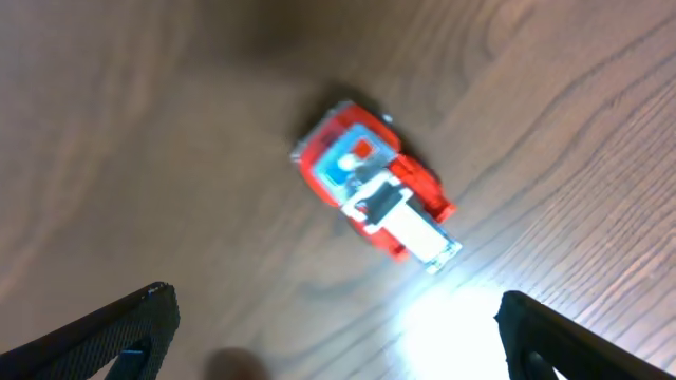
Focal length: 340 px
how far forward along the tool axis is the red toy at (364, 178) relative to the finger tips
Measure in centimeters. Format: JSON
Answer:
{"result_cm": 9.3}
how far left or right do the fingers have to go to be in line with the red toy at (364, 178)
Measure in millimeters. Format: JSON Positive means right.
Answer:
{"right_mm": 15}
